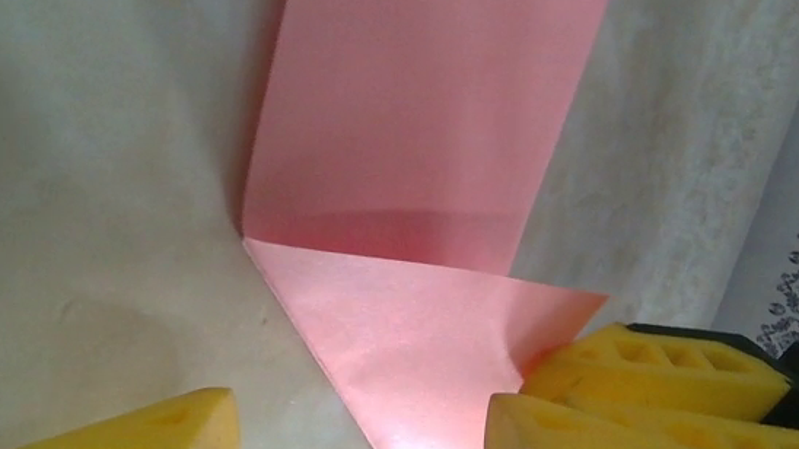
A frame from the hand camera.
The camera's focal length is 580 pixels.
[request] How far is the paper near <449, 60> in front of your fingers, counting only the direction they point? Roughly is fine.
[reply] 6 centimetres.
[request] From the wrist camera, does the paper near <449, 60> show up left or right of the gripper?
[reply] Right.
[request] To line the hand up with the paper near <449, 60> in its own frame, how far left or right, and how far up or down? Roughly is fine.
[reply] 2 centimetres to the right; 5 centimetres up.
